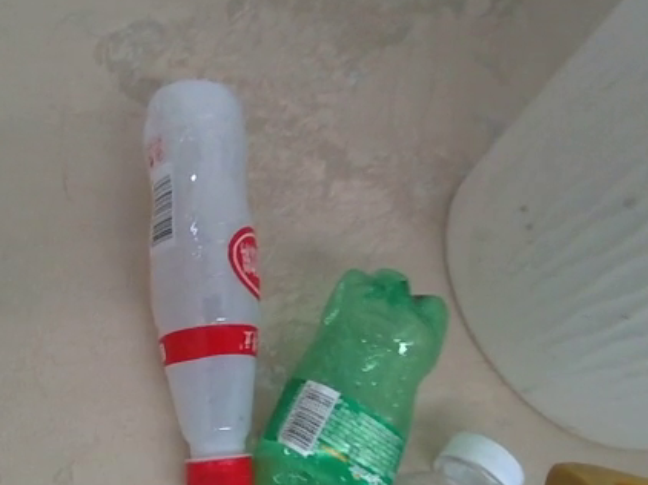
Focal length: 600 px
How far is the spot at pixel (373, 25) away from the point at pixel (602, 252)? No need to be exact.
Around 11 in.
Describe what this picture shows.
A white bottle with a red cap and red markings lies beside a green plastic bottle on a beige surface, with a white-capped clear container, part of a yellow object and a large whitish rounded object at the edges.
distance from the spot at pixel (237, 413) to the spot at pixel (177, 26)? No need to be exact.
Around 11 in.
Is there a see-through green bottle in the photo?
Yes, there is.
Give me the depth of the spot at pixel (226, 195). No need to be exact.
Around 11 in.
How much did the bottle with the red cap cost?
I can't tell its cost, since no price can be read in the photo.
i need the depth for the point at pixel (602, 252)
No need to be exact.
Around 11 in.
